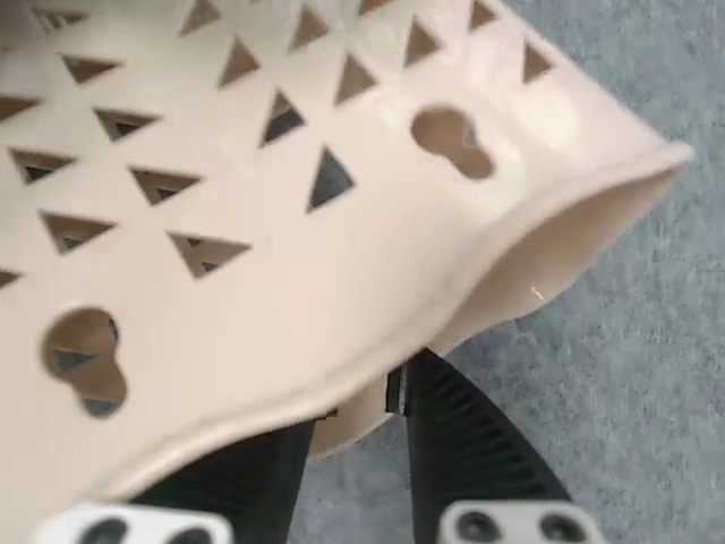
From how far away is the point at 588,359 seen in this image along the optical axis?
0.25 m

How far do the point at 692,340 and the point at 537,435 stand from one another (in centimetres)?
10.3

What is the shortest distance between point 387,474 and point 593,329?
12.2cm

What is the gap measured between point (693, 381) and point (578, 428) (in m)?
0.07

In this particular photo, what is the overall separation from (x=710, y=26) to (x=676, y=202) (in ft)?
0.32

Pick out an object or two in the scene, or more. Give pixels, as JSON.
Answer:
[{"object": "basket", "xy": [282, 227]}]

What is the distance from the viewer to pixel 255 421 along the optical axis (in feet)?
0.30

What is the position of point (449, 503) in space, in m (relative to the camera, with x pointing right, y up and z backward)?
(0.014, -0.037, -0.081)

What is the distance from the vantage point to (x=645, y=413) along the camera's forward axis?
26.2cm

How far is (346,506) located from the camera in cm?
21.8

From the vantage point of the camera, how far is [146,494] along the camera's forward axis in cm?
8.2

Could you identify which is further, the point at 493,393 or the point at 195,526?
the point at 493,393

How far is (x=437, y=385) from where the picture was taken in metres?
0.12

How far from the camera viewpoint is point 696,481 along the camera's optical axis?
10.72 inches

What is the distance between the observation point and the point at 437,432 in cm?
9.9

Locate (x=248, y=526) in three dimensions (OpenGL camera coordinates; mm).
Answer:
(-16, -39, -77)

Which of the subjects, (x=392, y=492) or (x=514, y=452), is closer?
(x=514, y=452)
